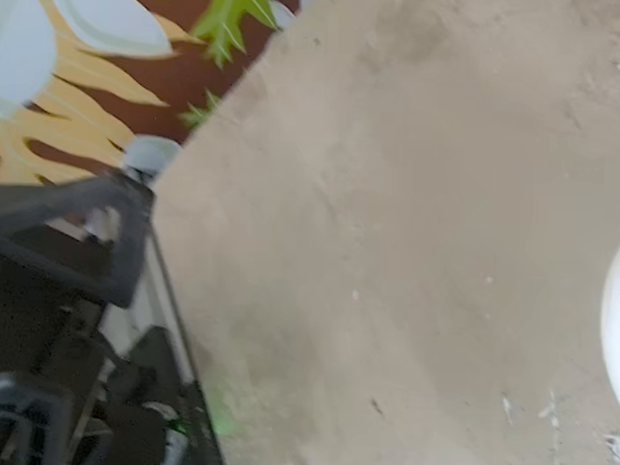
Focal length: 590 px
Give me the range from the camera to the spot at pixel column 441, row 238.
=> about 0.382 m
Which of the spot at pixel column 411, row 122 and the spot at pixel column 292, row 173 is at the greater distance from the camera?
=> the spot at pixel column 292, row 173
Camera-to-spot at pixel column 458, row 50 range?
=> about 0.427 m
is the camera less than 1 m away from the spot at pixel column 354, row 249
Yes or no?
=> yes
